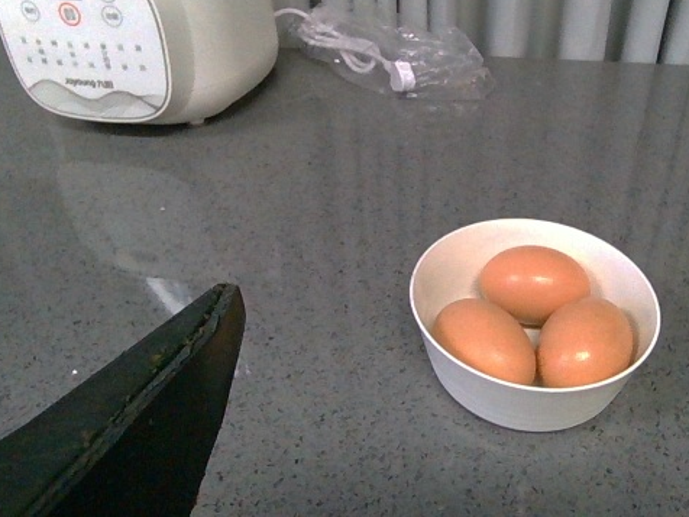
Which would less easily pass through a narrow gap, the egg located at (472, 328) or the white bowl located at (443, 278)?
The white bowl.
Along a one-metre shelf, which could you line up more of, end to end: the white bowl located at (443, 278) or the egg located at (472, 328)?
The egg.
